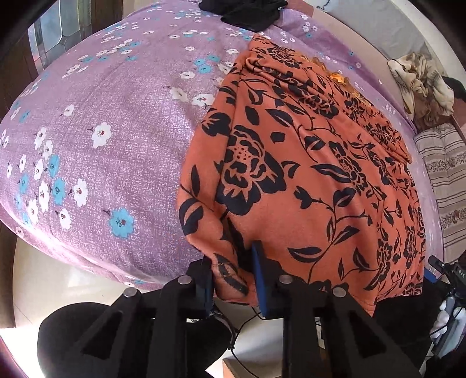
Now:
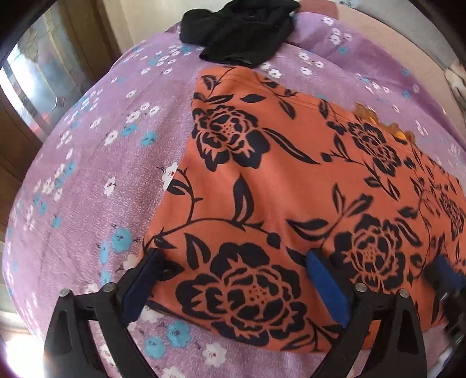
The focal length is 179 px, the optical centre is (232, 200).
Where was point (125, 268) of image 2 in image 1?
[219, 67]
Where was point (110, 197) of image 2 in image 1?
[193, 50]
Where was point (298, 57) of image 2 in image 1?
[280, 34]
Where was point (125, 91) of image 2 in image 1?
[167, 24]
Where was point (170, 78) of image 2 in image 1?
[203, 24]
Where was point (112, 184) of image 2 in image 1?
[192, 47]
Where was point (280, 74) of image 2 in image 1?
[270, 38]
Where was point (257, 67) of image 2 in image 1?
[257, 32]
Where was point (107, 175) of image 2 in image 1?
[184, 45]
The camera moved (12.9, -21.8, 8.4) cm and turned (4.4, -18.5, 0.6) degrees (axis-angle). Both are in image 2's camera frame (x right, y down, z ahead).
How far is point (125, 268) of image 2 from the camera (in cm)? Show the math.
In image 1: (219, 67)
Lens distortion: too large to triangulate
Depth ≈ 11.7 cm
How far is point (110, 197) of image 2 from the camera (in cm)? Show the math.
In image 1: (193, 50)
Lens distortion: too large to triangulate
Depth ≈ 14.9 cm
